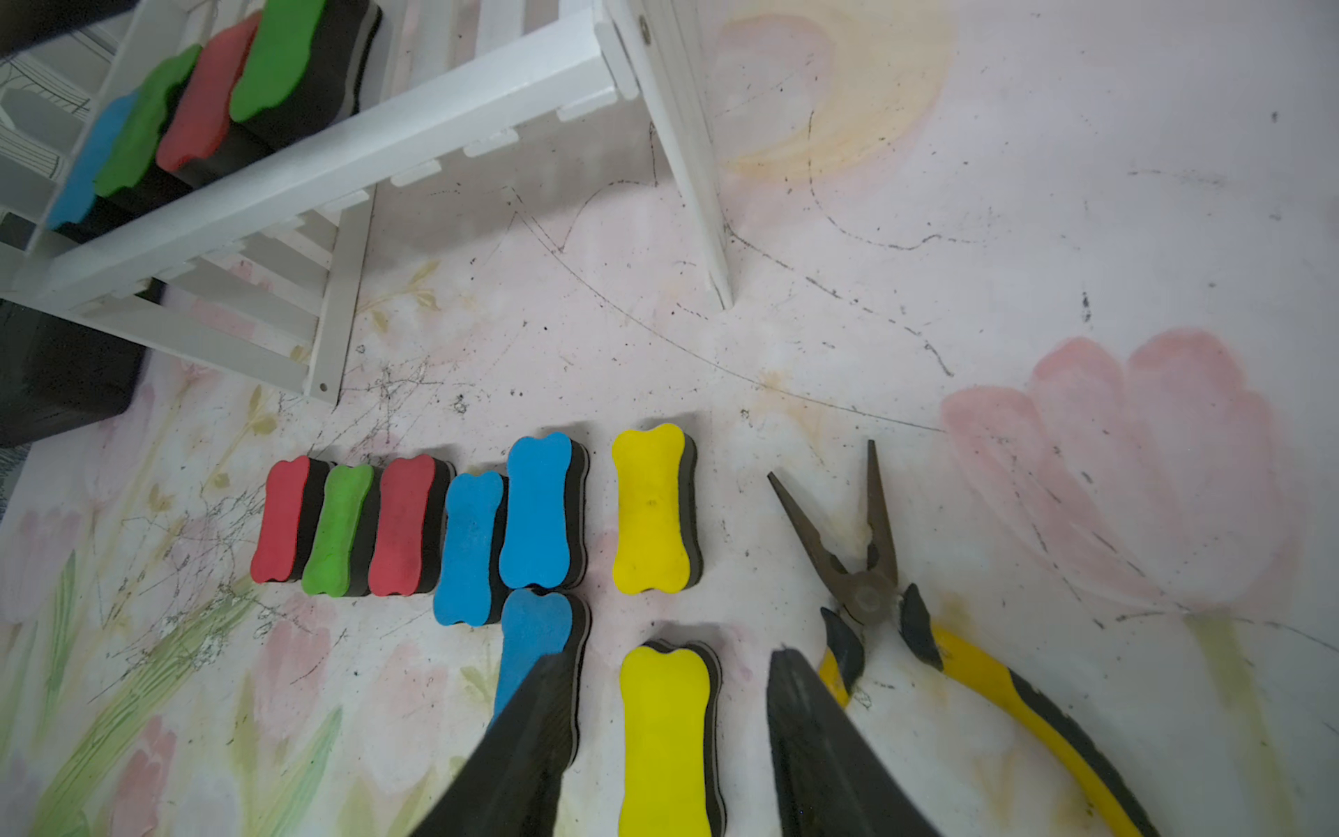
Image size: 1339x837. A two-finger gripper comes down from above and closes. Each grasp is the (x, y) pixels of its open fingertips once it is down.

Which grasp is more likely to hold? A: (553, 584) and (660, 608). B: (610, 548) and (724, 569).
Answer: B

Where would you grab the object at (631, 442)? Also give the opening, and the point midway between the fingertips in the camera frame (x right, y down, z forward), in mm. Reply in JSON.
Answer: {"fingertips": [[612, 515], [716, 505]], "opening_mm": 54, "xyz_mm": [0, 46, 227]}

